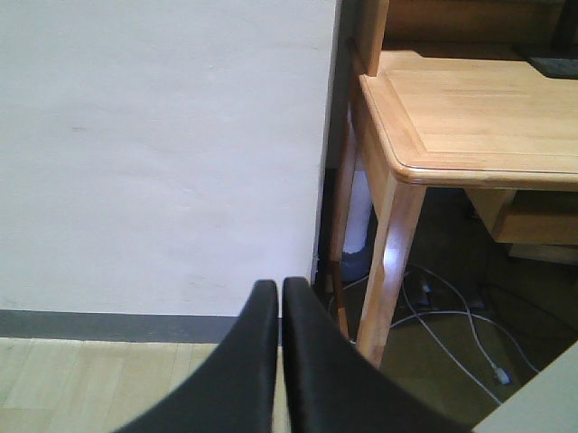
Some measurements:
How far back from the lens is the point at (522,121)?
A) 0.633m
B) 0.136m
C) 0.293m
=> A) 0.633m
Which is the more distant of the point at (267,402) and the point at (264,74)?
A) the point at (264,74)
B) the point at (267,402)
=> A) the point at (264,74)
What's the z-distance of the point at (102,411) from the camera?
A) 1.017m
B) 1.475m
C) 0.701m
D) 0.483m
=> A) 1.017m
What's the distance from my viewpoint to the point at (171,237)?
A) 0.981m
B) 1.601m
=> A) 0.981m
How far from the camera would you say the point at (353,43) is?
A) 0.468m
B) 1.641m
C) 0.876m
D) 0.250m
=> C) 0.876m
